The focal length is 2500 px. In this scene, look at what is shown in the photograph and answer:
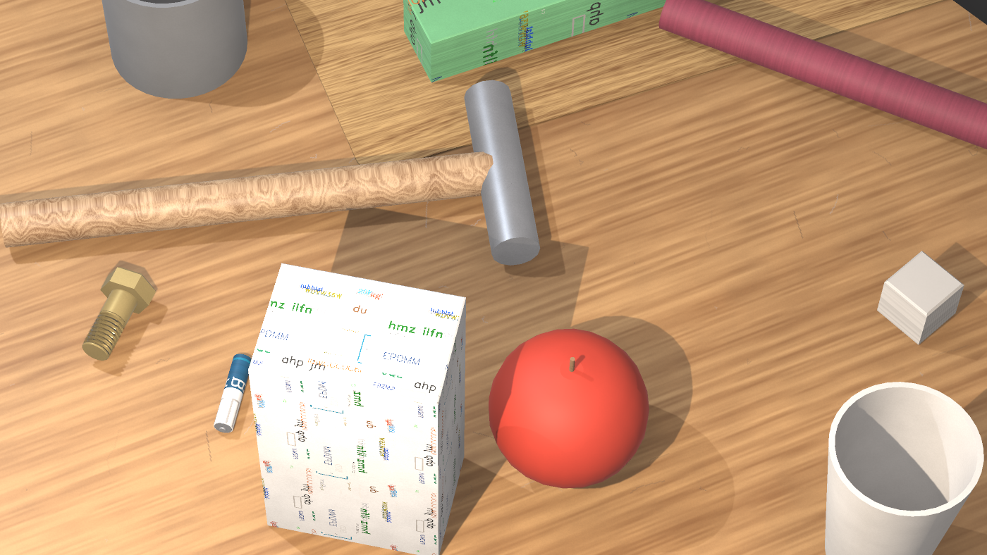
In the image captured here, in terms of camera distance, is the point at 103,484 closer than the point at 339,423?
No

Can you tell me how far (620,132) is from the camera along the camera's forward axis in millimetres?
1443

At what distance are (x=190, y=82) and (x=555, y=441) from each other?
0.34 metres

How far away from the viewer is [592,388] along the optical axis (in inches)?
49.56

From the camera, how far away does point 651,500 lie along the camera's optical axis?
1.31 m

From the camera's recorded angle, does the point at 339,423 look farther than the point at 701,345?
No

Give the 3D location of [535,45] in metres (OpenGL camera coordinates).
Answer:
(0.025, 0.136, -1.470)

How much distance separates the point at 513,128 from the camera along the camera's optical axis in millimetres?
1414

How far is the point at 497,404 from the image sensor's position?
1.28 meters

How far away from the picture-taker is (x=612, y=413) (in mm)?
1260

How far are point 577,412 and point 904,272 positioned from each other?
218 millimetres

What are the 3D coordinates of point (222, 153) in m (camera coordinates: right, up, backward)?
(-0.155, 0.071, -1.429)

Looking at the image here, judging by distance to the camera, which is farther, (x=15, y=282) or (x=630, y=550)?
(x=15, y=282)

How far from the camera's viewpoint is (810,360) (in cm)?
135.8

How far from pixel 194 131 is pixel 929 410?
462 mm

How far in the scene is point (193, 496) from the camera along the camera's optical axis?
1.31 meters

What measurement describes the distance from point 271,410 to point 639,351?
0.25m
